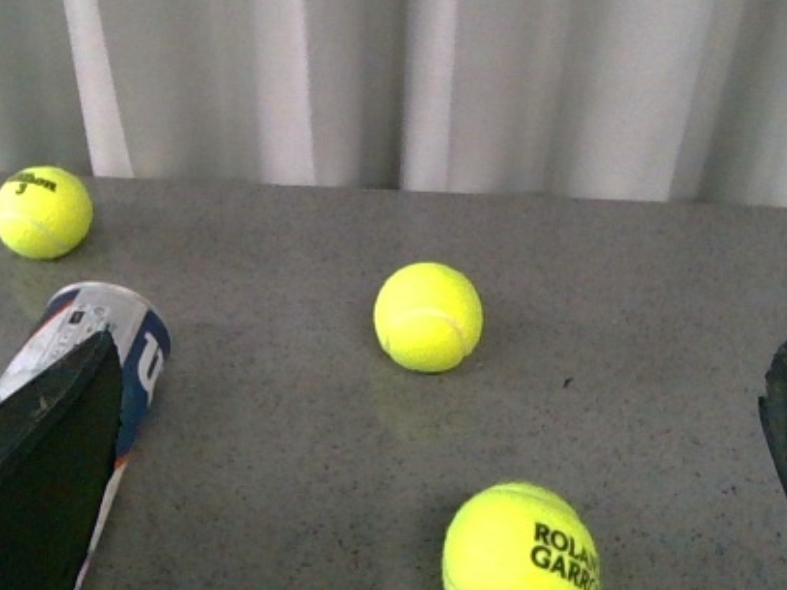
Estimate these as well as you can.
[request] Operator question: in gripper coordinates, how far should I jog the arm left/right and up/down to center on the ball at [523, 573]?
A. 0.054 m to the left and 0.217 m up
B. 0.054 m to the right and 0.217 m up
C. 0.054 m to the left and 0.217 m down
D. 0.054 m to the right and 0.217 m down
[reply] D.
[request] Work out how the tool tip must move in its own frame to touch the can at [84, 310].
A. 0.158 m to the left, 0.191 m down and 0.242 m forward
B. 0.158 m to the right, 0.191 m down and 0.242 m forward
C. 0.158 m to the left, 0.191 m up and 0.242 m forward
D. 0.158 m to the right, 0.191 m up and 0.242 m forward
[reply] A.
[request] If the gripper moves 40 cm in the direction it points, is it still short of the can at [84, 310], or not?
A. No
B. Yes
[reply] A.
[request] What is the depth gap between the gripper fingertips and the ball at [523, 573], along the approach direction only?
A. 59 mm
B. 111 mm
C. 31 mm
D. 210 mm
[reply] B.
